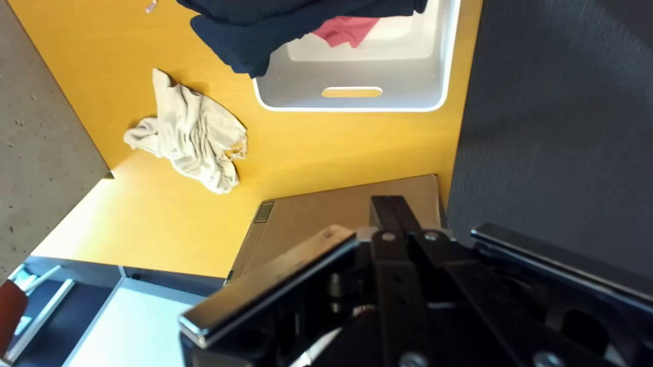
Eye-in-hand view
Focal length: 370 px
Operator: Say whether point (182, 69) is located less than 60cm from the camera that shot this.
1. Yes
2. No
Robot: 2.
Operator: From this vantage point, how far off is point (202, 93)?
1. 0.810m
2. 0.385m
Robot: 1.
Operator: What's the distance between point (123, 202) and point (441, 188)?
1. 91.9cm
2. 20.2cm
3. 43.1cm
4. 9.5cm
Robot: 1.
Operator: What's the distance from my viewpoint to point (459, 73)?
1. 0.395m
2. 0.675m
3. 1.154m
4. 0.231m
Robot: 2.
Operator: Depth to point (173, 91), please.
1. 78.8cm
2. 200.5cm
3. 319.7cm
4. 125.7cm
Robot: 1.
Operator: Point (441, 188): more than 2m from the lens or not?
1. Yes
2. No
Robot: 2.
